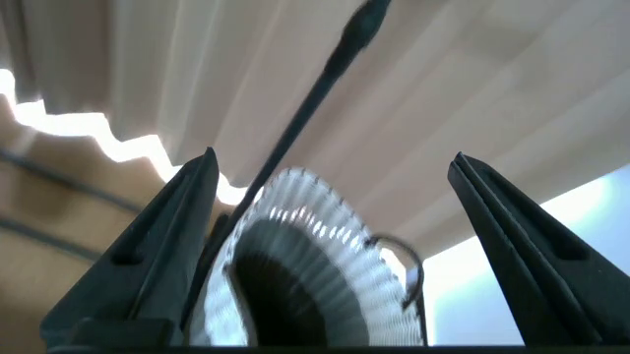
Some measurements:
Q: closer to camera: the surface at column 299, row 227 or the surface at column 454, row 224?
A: surface at column 299, row 227
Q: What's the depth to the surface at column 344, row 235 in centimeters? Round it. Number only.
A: 67
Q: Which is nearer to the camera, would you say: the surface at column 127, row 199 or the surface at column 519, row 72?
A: surface at column 519, row 72
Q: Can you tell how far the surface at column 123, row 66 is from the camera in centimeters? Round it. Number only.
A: 76
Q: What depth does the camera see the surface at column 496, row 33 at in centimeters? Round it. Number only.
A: 64
